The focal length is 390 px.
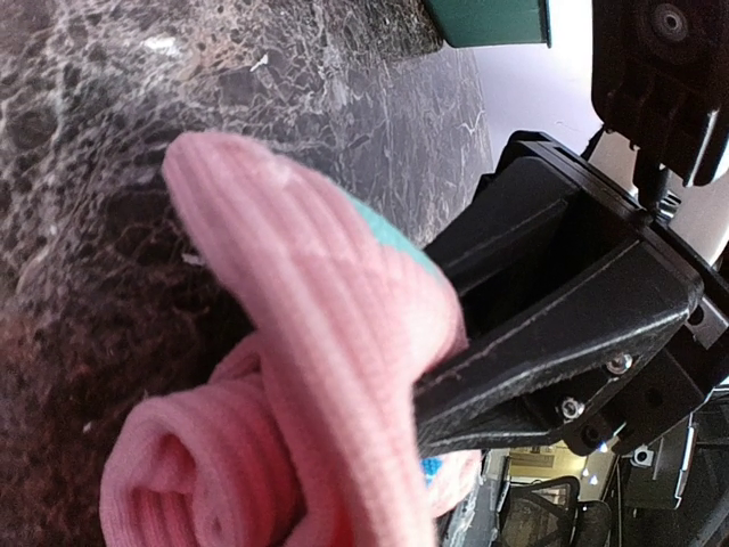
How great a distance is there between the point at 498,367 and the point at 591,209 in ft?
0.184

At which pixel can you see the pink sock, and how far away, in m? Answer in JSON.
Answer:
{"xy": [320, 343], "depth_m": 0.046}

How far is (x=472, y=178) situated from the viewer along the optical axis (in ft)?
1.066

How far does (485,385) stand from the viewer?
61 millimetres

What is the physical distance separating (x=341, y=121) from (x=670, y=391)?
0.416 feet

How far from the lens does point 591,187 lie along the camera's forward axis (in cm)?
9.2

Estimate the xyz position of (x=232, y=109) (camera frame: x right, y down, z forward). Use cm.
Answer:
(-2.6, -3.5, 7.5)

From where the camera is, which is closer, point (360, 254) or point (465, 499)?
point (360, 254)

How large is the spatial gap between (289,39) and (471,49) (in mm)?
426

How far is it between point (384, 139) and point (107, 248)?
12.1 centimetres

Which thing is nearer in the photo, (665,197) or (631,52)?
(631,52)

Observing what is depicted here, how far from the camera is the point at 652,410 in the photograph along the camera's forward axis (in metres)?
0.085

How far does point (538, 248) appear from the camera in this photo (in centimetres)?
9.6

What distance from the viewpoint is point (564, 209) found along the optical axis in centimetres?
9.0

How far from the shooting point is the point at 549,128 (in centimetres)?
50.1

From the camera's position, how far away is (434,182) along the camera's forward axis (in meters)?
0.214

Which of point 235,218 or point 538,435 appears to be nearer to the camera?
point 235,218

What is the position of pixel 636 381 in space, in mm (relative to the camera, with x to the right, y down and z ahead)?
(80, 30, 89)
